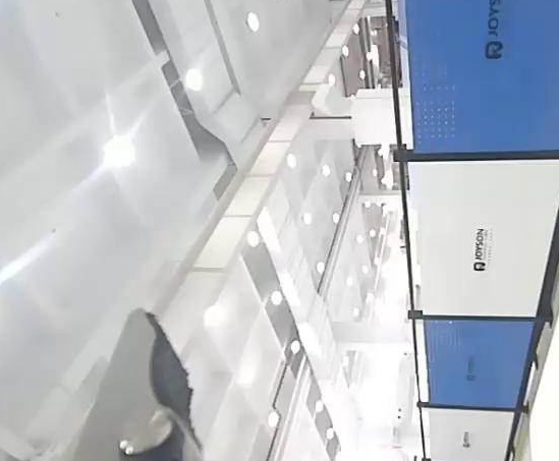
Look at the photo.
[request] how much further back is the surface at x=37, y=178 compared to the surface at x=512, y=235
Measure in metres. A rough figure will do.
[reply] 1.2
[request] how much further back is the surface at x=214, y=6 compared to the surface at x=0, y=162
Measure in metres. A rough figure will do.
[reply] 1.0
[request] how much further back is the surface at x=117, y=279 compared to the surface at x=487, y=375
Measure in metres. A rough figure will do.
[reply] 1.6
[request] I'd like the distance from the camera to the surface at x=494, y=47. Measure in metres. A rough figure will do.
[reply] 2.1
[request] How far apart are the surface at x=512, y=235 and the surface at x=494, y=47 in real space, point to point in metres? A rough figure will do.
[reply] 1.1
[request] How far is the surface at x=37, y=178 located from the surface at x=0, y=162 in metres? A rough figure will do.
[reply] 0.3
